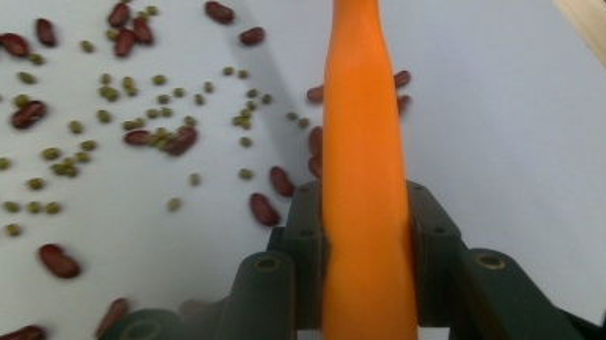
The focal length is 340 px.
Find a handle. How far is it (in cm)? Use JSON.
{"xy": [365, 158], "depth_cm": 8.6}
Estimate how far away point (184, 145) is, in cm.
14.9
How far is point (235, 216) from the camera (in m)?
0.144
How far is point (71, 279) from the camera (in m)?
0.123
